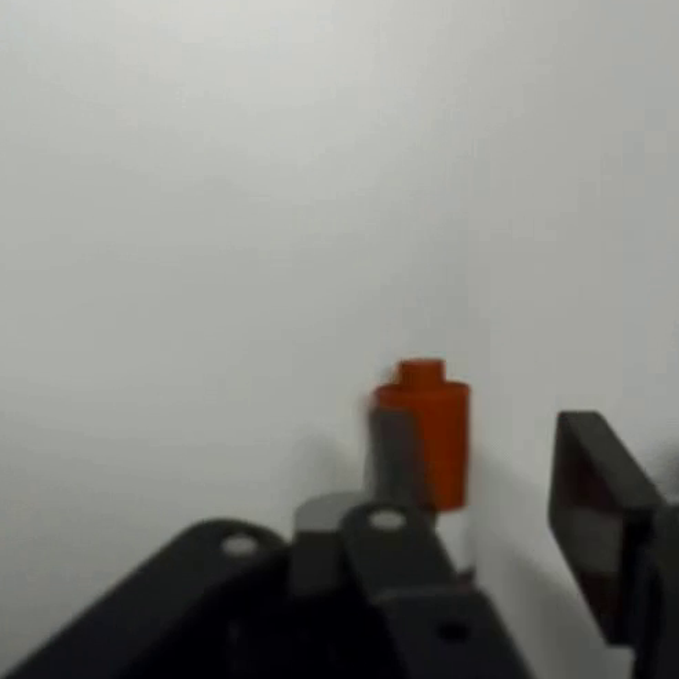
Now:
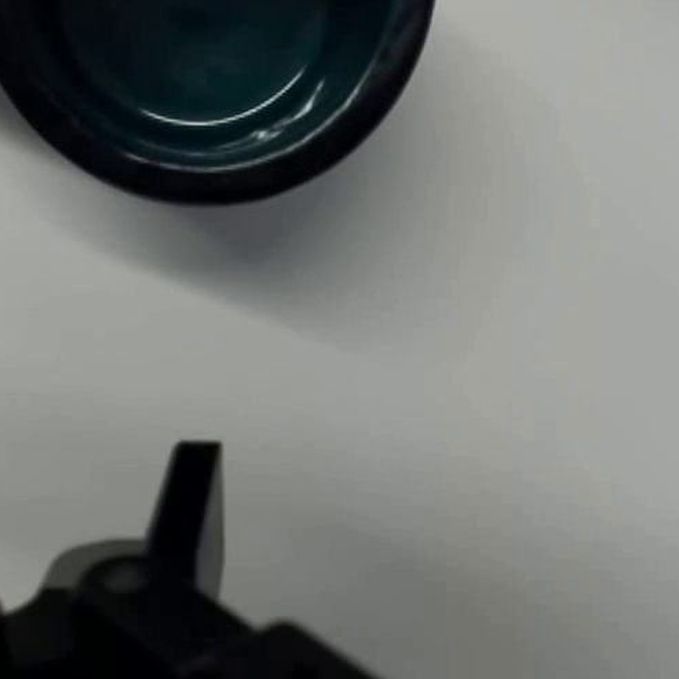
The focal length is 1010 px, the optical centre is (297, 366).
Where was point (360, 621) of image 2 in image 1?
out of view
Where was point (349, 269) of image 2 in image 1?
out of view
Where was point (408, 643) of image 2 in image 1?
out of view
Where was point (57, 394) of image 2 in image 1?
out of view
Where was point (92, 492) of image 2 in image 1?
out of view
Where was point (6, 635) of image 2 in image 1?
on the gripper
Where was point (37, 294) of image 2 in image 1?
out of view
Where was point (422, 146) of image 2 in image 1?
out of view
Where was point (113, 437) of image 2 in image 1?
out of view
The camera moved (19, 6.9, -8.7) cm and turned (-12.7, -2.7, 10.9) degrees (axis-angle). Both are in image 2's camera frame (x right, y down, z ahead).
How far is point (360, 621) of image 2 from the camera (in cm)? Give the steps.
Same point in image 1: out of view, so can't triangulate
Depth by eye ≈ 36.3 cm
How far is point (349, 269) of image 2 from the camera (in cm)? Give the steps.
Same point in image 1: out of view, so can't triangulate
Depth by eye ≈ 32.6 cm
